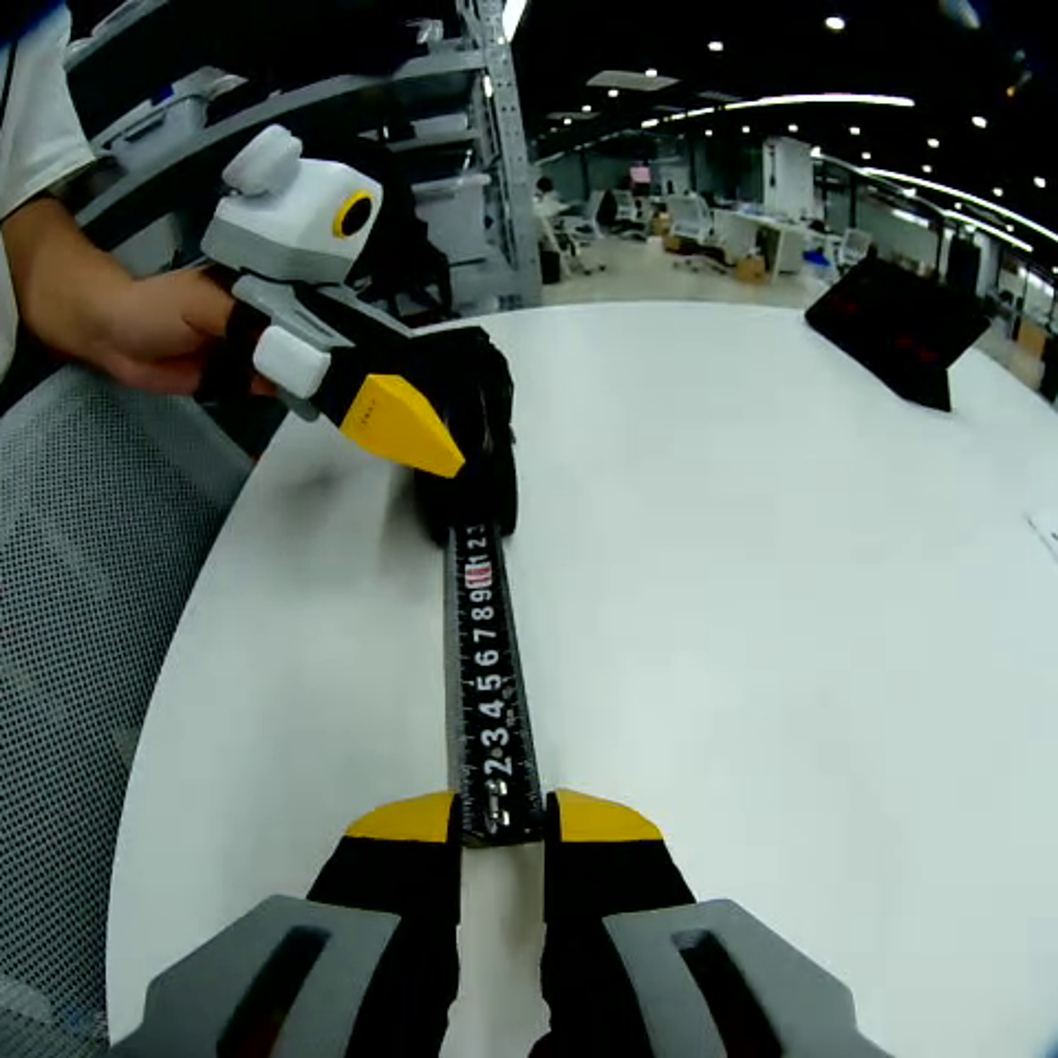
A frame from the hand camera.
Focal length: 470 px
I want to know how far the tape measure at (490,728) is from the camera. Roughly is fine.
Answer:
14 centimeters
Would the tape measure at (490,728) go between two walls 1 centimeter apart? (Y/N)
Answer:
N
